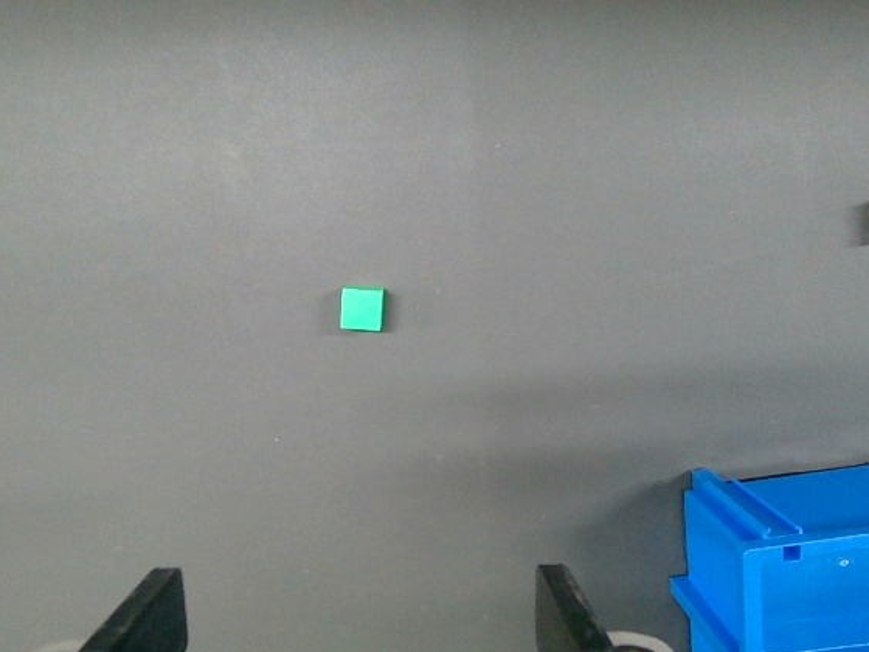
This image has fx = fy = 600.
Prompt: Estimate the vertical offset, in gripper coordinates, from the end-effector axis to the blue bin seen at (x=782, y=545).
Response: down by 8.6cm

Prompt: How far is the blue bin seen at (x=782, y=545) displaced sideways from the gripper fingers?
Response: right by 29.5cm

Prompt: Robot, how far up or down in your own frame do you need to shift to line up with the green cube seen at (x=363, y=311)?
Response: up by 8.9cm

